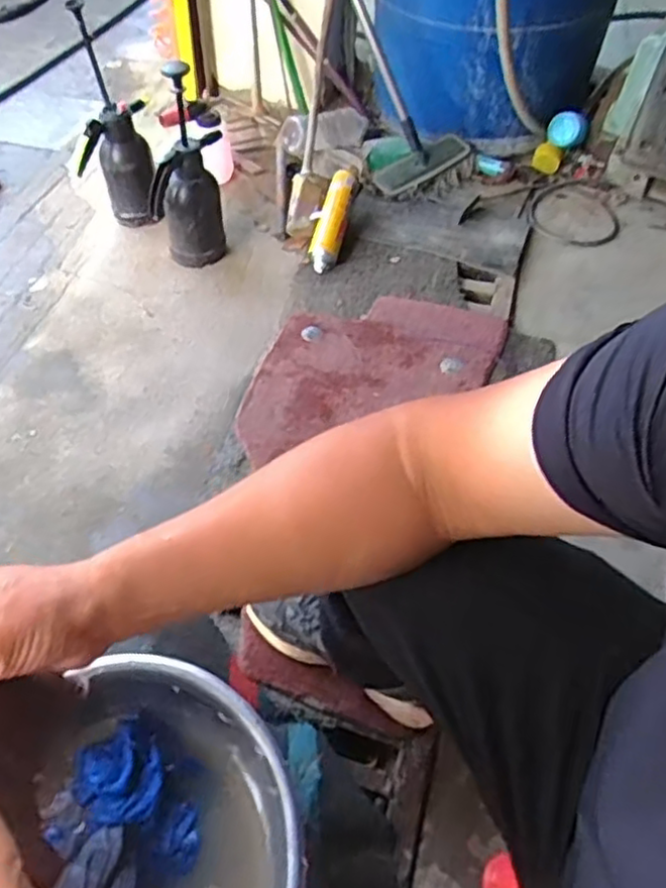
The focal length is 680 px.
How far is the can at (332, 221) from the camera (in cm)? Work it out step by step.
Opposite edges: (346, 169), (319, 275)
True size ≈ 24.6 cm
Size in pixels = √((346 - 319)² + (275 - 169)²) = 109 px
Distance from the camera = focal length · true size / size in pixels = 680 · 24.6 / 109 = 153.5 cm
